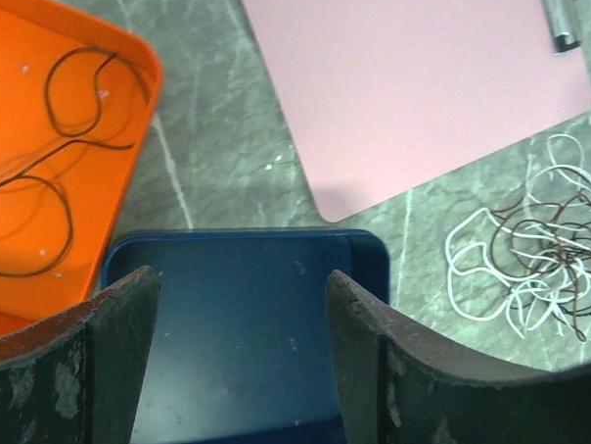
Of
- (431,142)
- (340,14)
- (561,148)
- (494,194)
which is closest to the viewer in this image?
(340,14)

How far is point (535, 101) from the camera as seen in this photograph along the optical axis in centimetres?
40.9

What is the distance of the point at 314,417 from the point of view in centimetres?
33.7

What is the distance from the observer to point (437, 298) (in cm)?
37.8

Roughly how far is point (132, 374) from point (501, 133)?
38.3 cm

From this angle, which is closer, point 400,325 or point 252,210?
point 400,325

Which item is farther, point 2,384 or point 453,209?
point 453,209

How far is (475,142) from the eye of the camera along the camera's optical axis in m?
0.39

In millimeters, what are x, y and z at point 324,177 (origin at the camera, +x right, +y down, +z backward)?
(21, -34, -330)

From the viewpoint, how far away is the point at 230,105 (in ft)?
1.01

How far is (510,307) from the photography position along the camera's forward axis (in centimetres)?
40.7

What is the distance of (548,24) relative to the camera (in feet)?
1.35

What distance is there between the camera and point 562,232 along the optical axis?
0.43 m

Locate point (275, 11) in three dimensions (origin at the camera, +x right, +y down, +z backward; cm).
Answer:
(-1.6, -15.7, -31.5)

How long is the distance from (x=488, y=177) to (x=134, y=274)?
1.154 ft

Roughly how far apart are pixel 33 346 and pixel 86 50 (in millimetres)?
253

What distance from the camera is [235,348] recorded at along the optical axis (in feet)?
1.02

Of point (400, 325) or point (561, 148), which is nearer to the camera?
point (400, 325)

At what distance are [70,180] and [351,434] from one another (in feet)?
0.79

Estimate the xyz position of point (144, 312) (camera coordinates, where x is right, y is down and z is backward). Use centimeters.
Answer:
(-4.7, 2.8, -12.7)

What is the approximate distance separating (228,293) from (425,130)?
21.2 cm

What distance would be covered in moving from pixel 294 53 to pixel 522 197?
0.821 ft

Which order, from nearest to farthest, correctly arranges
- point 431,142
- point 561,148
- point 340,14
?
point 340,14
point 431,142
point 561,148
